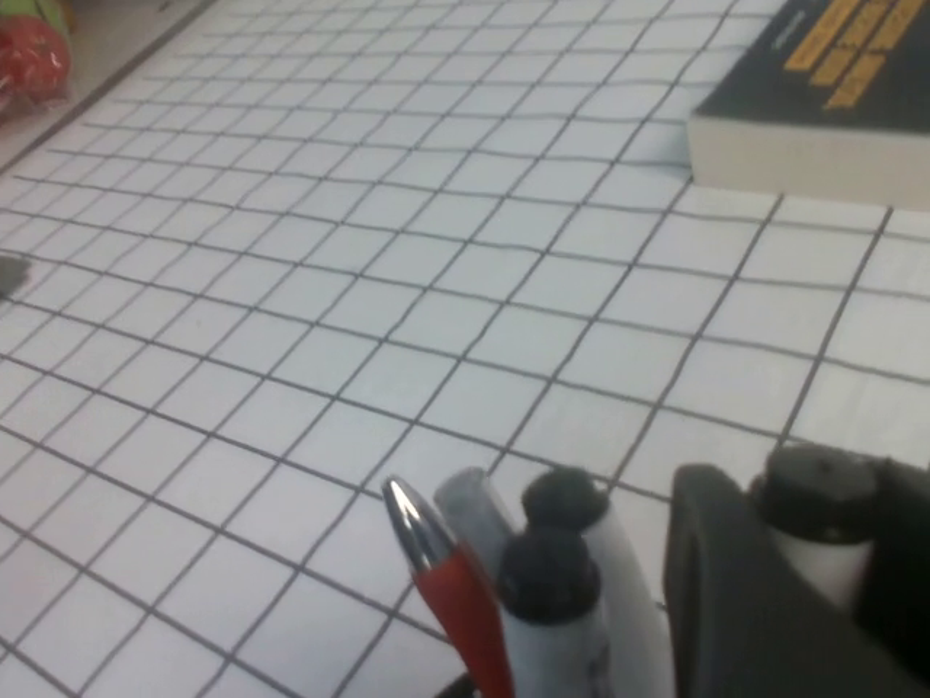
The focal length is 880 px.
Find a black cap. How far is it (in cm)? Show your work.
Location: (815, 493)
Edge pixels: (808, 539), (821, 447)
Span in the image = √((821 - 808)² + (539 - 447)²) = 93 px
Physical span ≈ 1.2 cm
Depth = focal length · physical span / span in the image = 880 · 1.2 / 93 = 11.4 cm
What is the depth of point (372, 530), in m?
0.345
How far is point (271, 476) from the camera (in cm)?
38.7
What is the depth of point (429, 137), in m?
0.580
